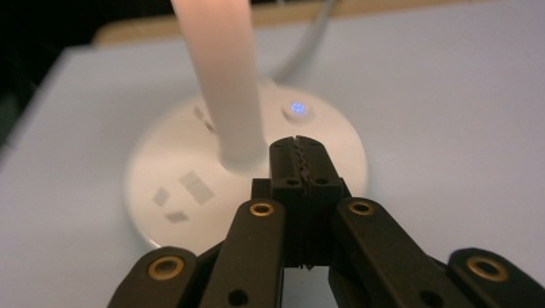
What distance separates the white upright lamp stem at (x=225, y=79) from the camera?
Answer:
10.3 cm, roughly.
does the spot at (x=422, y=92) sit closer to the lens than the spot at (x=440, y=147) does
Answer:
No
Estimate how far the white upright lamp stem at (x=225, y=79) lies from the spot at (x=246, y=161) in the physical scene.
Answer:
Close to 4.5 cm.
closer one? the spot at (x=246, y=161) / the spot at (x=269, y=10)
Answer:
The nearer one is the spot at (x=246, y=161).
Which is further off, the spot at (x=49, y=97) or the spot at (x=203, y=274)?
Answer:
The spot at (x=49, y=97), I'd say.
